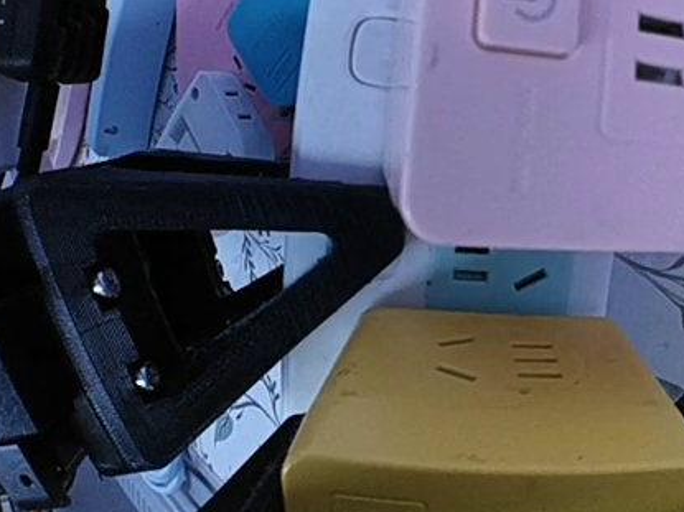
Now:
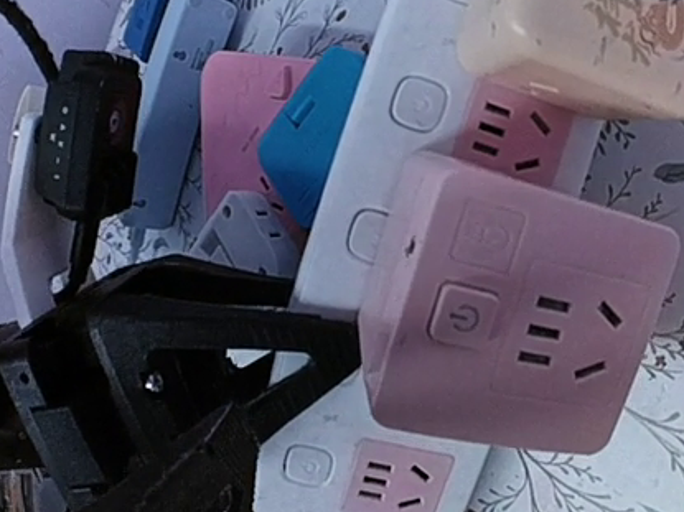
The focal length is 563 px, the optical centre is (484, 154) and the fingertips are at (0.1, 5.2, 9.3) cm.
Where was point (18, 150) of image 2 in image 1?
out of view
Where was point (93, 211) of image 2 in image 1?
[45, 66]
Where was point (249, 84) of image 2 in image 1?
out of view
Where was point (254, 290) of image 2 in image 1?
[231, 167]
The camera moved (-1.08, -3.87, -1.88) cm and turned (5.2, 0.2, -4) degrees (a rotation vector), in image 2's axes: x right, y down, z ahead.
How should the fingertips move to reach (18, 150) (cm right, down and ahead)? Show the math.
Same point in image 1: out of view, so can't triangulate
Depth ≈ 13.4 cm
Right of the camera ≈ -14.6 cm
Down from the camera ≈ -0.1 cm
Offset = (right, down, depth) - fingertips = (-14.6, -0.1, 13.4) - (0.1, 5.2, 9.3) = (-14.7, -5.3, 4.1) cm
If I closed now, would that point be between the fingertips? no
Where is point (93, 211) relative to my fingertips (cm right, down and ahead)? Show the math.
Same point in image 1: (45, 66)
Lens distortion: too large to triangulate
Depth ≈ 14.5 cm
Right of the camera ≈ -12.2 cm
Down from the camera ≈ 1.8 cm
Offset = (right, down, depth) - fingertips = (-12.2, 1.8, 14.5) - (0.1, 5.2, 9.3) = (-12.3, -3.4, 5.2) cm
If I closed now, would that point be between the fingertips? no
